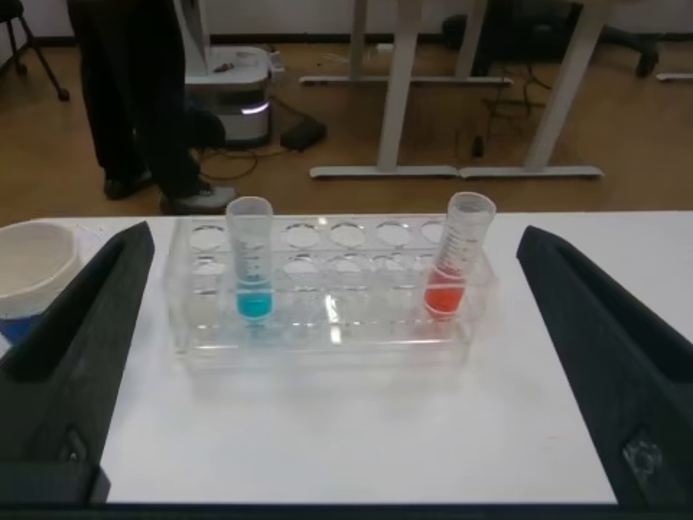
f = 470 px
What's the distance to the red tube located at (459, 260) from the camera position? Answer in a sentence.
The distance from the camera to the red tube located at (459, 260) is 0.334 meters.

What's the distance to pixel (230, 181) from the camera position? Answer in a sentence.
The distance from the camera to pixel (230, 181) is 1.790 meters.

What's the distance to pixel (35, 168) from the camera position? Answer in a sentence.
The distance from the camera to pixel (35, 168) is 1.767 meters.

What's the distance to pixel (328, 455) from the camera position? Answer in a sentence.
The distance from the camera to pixel (328, 455) is 0.306 meters.

